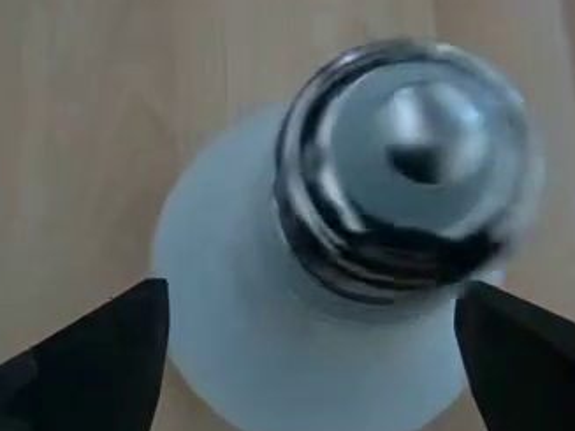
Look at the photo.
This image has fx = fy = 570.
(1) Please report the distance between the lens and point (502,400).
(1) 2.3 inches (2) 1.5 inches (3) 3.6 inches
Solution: 3
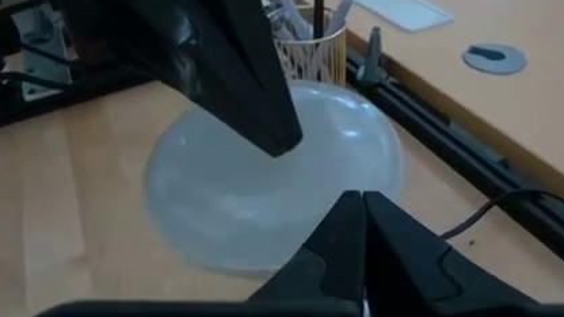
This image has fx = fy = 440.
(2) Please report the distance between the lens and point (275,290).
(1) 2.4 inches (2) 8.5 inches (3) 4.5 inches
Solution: 1
